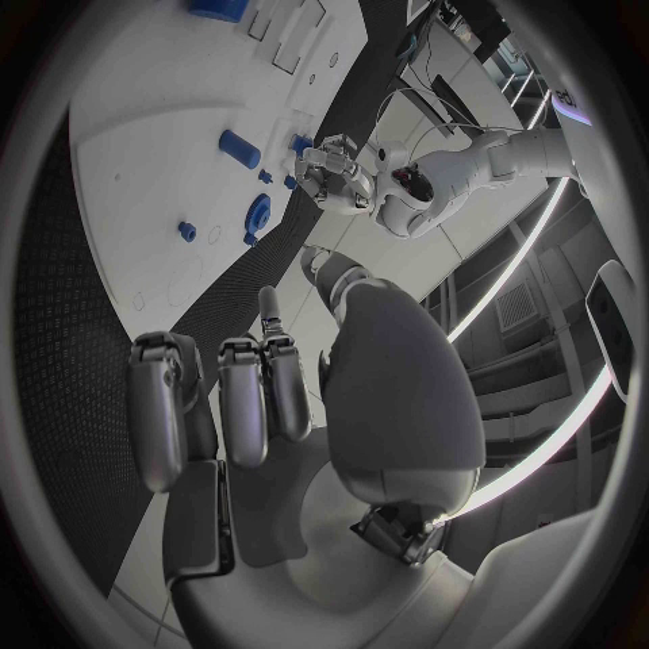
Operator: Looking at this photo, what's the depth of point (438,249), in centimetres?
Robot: Looks like 133.4 centimetres.
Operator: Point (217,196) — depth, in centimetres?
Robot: I'd say 17.1 centimetres.
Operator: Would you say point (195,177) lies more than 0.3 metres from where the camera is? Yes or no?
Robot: No
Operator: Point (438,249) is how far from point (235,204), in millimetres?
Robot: Somewhere around 1650 millimetres.
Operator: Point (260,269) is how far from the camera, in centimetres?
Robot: Maybe 56.4 centimetres.
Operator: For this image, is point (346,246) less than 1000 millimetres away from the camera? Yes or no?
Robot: No
